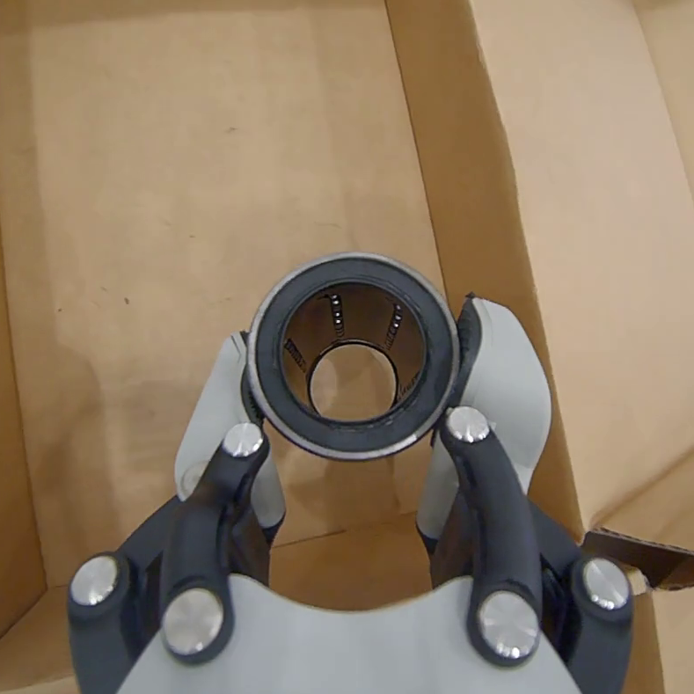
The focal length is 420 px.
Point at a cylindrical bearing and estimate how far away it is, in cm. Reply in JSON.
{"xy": [442, 352], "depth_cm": 10.7}
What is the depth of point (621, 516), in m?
0.151
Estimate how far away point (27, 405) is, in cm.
17.9
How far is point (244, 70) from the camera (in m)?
0.209
